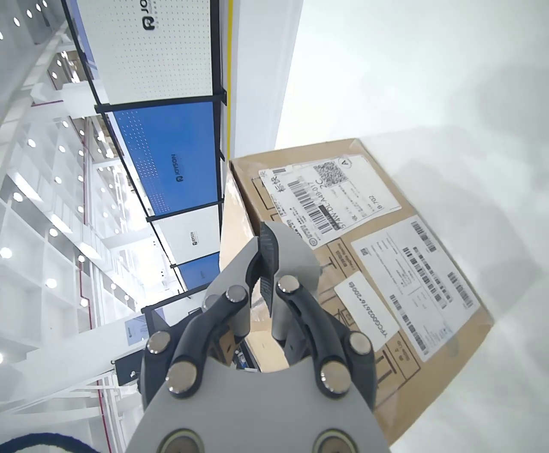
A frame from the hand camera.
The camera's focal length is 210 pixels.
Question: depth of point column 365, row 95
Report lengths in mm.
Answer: ~216mm

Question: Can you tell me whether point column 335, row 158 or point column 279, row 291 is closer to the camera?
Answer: point column 279, row 291

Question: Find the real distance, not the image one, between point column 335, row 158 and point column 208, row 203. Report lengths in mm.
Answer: ~2706mm

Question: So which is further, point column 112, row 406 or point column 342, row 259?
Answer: point column 112, row 406

